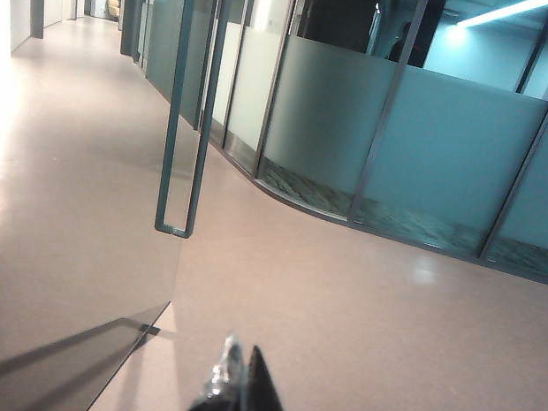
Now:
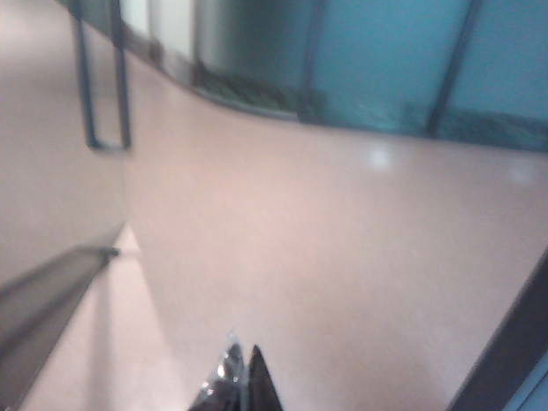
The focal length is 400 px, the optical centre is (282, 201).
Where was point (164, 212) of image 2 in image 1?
[206, 295]
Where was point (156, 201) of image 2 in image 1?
[200, 283]
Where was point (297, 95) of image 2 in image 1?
[349, 200]
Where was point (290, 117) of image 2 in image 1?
[340, 220]
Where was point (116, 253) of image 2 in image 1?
[155, 332]
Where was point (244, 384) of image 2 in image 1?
on the gripper
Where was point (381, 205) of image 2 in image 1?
[421, 327]
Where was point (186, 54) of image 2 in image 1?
[254, 147]
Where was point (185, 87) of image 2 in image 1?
[246, 175]
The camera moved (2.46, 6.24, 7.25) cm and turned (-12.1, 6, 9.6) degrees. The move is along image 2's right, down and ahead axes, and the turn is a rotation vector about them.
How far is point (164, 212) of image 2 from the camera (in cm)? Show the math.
Match in image 1: (206, 295)
Lens distortion: small
With the camera's turn undone = (206, 295) rotated by (12.1, -6, -9.6) degrees = (174, 225)
Disparity in y = 225 - 212 = 13 px
Pixels from centre = 225 - 201 = 24 px
Depth = (focal length * move down - pixels from centre * move ahead) / disparity = (400 * 6.24 - 24 * 7.25) / 13 = (2496 - 174) / 13 = 2322 / 13 = 178.6 cm
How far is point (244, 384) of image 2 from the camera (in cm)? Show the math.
Match in image 1: it moves with the camera, so can't triangulate
Estimated depth ~ 9.2 cm
